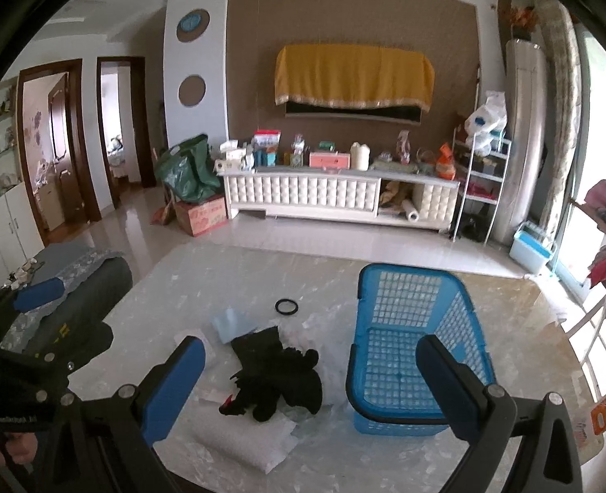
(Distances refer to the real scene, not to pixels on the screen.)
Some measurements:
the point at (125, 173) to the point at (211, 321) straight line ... 3.76 meters.
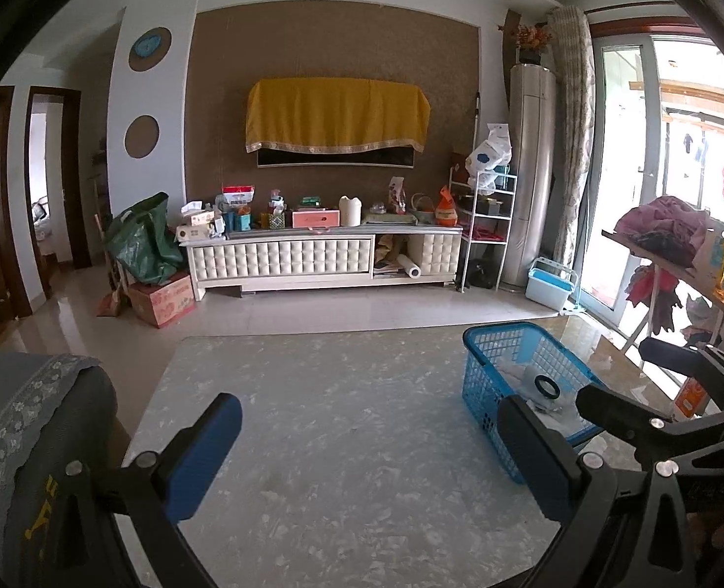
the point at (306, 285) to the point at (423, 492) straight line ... 1.49 meters.
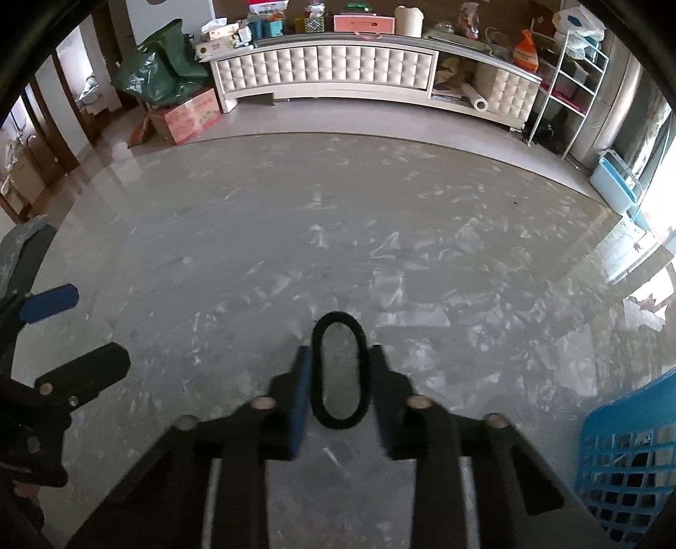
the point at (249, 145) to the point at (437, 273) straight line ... 0.22 meters.
